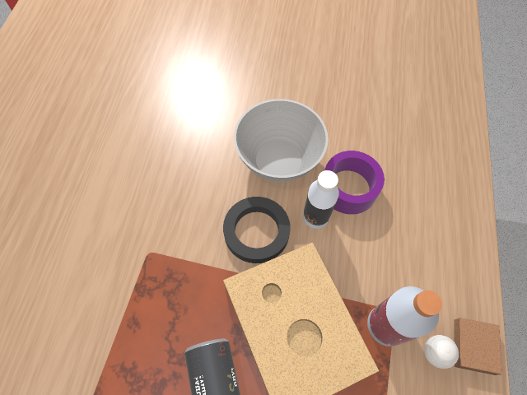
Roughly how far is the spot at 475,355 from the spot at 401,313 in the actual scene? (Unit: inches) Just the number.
7
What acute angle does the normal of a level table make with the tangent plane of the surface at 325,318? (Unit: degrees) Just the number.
90
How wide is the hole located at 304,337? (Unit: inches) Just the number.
2
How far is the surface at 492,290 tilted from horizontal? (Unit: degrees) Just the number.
0
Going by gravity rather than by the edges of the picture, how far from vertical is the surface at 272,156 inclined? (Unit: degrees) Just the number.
90
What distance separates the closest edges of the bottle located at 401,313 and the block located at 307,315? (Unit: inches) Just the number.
1
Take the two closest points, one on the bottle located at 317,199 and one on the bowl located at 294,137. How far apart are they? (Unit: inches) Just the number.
1
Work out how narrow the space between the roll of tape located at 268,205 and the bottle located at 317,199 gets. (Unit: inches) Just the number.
1
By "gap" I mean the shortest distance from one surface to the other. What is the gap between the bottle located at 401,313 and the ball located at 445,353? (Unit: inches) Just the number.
1
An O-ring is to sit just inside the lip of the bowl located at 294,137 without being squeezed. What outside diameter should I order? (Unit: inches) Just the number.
6
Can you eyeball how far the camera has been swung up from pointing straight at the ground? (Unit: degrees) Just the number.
26
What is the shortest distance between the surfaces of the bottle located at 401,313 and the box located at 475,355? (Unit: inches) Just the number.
3
